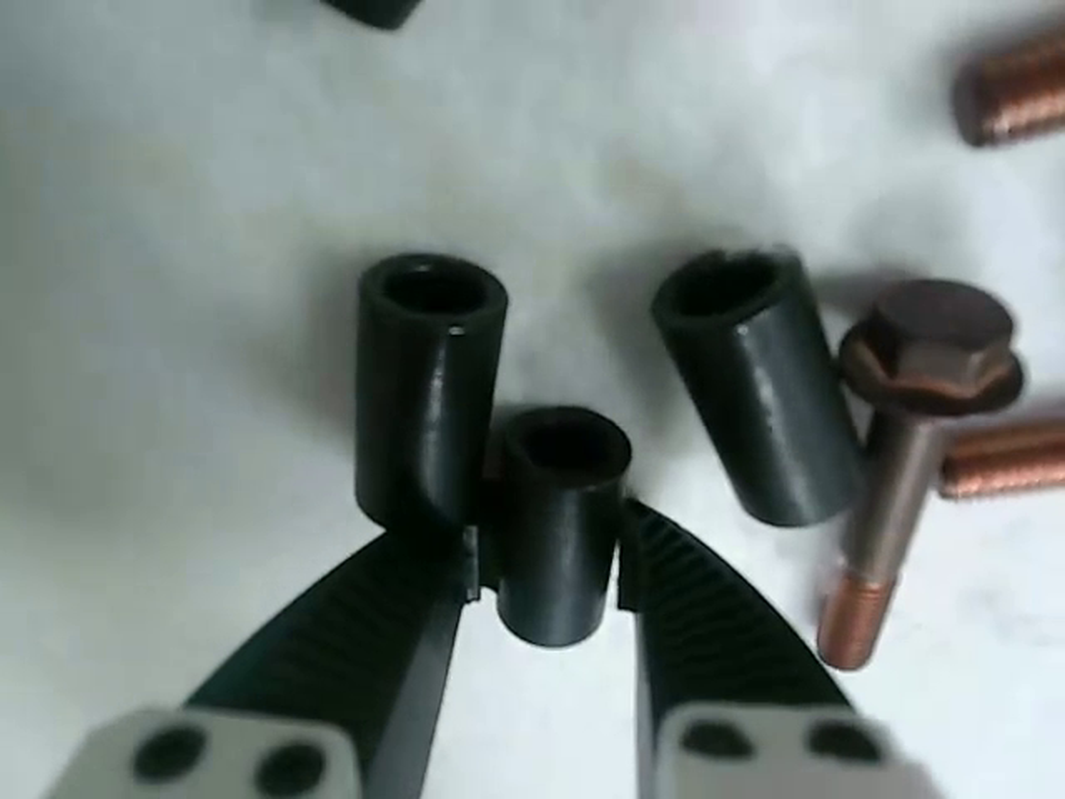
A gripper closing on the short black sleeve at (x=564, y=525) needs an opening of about 1.8 cm.
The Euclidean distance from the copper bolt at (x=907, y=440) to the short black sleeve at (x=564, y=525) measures 4.7 cm.
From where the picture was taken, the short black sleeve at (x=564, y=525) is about 10.6 cm away.
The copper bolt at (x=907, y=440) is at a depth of 10.0 cm.
